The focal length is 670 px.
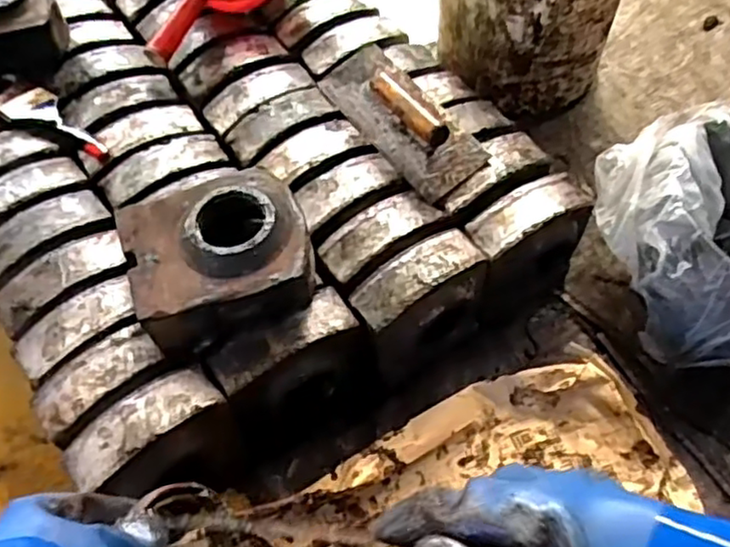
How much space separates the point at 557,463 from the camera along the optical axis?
794mm

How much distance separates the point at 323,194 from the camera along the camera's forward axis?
816mm

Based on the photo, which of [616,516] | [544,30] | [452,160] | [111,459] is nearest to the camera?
[616,516]

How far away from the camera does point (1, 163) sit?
0.87 meters

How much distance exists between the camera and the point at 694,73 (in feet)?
3.78

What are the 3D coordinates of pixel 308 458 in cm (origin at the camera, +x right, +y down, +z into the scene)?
(-6.8, 22.2, 81.1)

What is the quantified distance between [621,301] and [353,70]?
1.607 feet

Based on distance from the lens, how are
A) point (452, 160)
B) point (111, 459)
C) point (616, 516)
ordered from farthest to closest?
1. point (452, 160)
2. point (111, 459)
3. point (616, 516)

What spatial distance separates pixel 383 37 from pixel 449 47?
5.69 inches

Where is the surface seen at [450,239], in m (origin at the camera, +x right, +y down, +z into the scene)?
(0.101, -0.040, 0.781)

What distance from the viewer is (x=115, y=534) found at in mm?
394

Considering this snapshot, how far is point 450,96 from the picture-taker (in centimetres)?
89.0

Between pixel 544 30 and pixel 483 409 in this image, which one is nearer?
pixel 483 409

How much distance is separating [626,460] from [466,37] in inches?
25.30

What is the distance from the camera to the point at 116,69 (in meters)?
0.96

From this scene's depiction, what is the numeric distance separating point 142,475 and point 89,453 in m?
0.06

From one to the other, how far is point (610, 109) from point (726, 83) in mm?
212

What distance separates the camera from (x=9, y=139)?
2.893 ft

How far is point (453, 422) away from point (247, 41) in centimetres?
60.4

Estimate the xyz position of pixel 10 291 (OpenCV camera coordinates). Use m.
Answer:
(-0.391, 0.020, 0.763)

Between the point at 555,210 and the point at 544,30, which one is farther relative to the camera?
the point at 544,30

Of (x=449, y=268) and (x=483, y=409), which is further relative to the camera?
(x=483, y=409)

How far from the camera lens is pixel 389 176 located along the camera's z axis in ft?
2.73
